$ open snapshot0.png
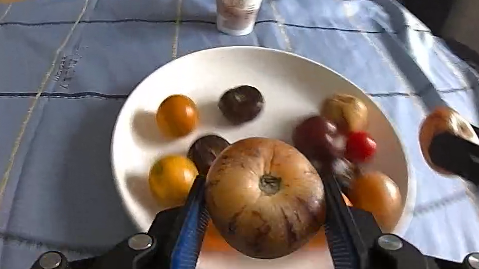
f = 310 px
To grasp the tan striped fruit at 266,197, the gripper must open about 4.2 cm.
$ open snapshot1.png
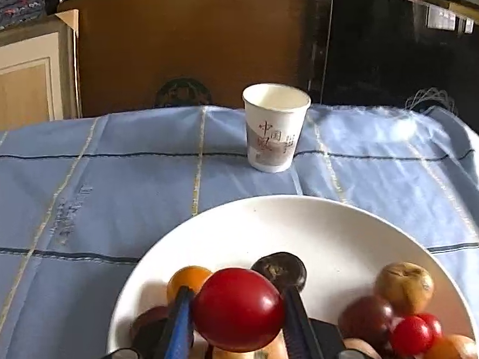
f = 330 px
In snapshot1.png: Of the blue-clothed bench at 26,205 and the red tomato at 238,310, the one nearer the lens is the red tomato.
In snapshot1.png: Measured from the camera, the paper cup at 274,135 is 33.9 cm away.
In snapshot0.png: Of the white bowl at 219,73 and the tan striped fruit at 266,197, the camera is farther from the white bowl.
